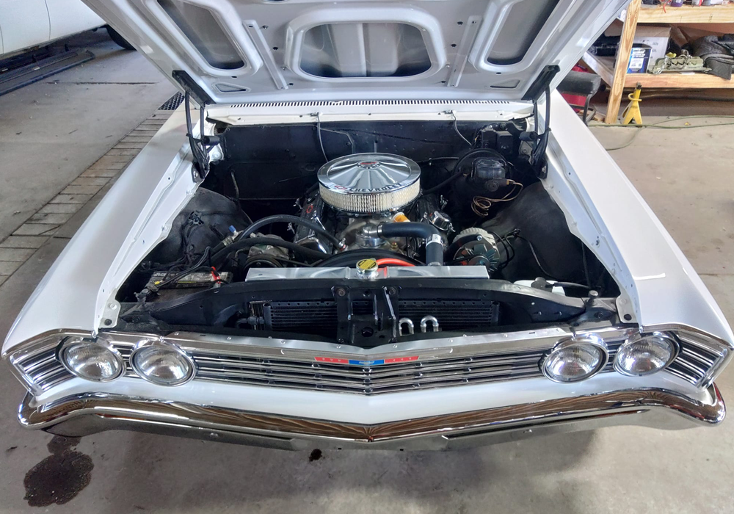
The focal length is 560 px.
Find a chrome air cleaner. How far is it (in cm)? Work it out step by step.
Location: (369, 183)
Edge pixels: (318, 185), (420, 181)
Size in pixels = sqrt((420 - 318)**2 + (185 - 181)**2) = 102 px
Real size ~ 35.8 cm
Distance from the camera = focal length * real size / size in pixels = 560 * 35.8 / 102 = 196.5 cm
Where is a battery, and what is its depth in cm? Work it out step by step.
Location: (188, 280)
Edge pixels: (147, 281), (231, 277)
Size in pixels = sqrt((231 - 147)**2 + (281 - 277)**2) = 84 px
Real size ~ 25.8 cm
Distance from the camera = focal length * real size / size in pixels = 560 * 25.8 / 84 = 172.0 cm
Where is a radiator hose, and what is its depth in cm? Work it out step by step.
Location: (415, 233)
Edge pixels: (366, 227), (442, 248)
Size in pixels = sqrt((442 - 366)**2 + (248 - 227)**2) = 79 px
Real size ~ 25.6 cm
Distance from the camera = focal length * real size / size in pixels = 560 * 25.6 / 79 = 181.5 cm
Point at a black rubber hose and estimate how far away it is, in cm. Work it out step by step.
Location: (270, 243)
Edge pixels: (213, 255), (327, 253)
Size in pixels = sqrt((327 - 213)**2 + (255 - 253)**2) = 114 px
Real size ~ 37.3 cm
Distance from the camera = focal length * real size / size in pixels = 560 * 37.3 / 114 = 183.2 cm
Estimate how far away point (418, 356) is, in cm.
148.3
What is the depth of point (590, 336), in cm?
147.3
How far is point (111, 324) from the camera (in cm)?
151.6
